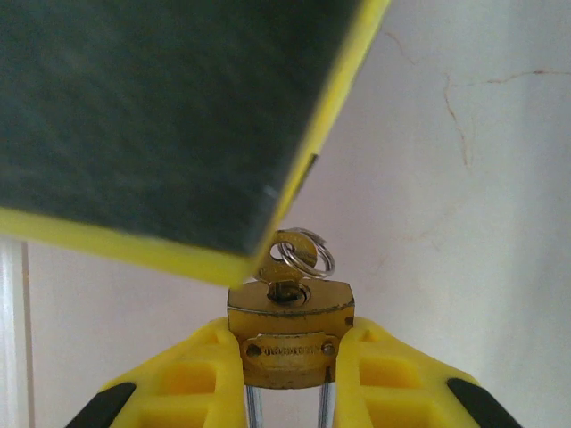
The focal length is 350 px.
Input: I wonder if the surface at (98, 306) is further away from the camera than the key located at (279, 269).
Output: yes
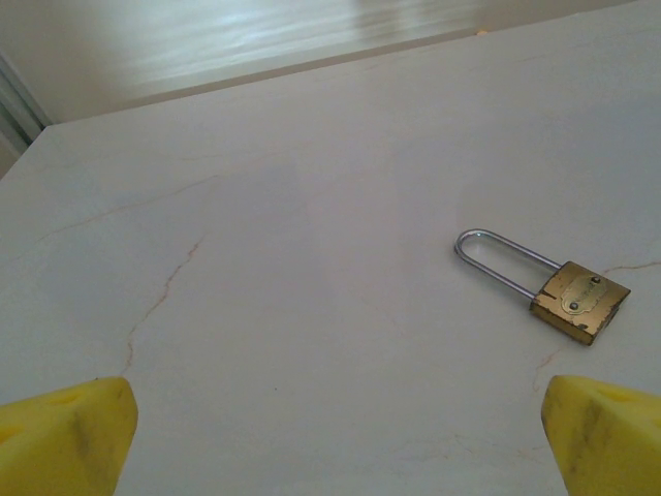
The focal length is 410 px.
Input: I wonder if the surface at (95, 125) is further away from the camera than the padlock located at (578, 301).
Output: yes
